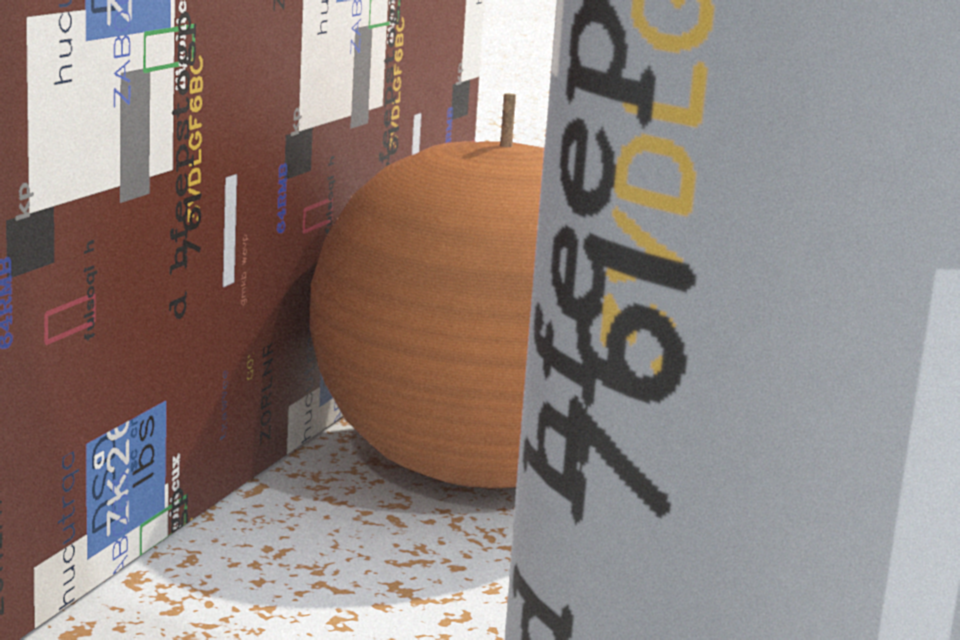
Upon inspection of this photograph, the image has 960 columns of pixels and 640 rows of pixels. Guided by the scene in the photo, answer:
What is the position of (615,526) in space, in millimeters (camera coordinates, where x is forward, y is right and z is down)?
(147, 12, 19)

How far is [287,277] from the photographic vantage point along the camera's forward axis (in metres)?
0.312

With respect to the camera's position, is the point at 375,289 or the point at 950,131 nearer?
the point at 950,131

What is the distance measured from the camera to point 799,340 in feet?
0.438

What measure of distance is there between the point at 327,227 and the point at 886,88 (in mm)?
209

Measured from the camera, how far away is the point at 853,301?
0.131 meters

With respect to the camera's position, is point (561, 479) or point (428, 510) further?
point (428, 510)

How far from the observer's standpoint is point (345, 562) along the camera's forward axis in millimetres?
282

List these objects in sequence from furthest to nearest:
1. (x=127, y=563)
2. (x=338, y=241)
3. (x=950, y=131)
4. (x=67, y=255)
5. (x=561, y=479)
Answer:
(x=338, y=241) > (x=127, y=563) > (x=67, y=255) > (x=561, y=479) > (x=950, y=131)

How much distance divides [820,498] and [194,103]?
16.1 centimetres

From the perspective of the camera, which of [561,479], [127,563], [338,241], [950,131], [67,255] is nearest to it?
[950,131]

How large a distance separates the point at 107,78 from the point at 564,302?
0.119 metres

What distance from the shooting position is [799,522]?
0.452ft

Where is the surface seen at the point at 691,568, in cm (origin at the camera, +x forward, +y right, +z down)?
(14.3, 1.9, 2.2)

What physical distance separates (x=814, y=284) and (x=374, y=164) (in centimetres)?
21.9

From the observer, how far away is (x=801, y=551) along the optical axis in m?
0.138

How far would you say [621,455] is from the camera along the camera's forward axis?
0.476 ft

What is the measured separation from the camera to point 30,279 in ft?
0.766

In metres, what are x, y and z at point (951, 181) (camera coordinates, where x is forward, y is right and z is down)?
(0.128, 0.038, -0.011)

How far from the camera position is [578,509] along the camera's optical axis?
0.151 meters

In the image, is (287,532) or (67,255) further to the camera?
(287,532)

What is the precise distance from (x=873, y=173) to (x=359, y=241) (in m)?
0.176

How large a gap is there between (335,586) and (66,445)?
0.053 meters
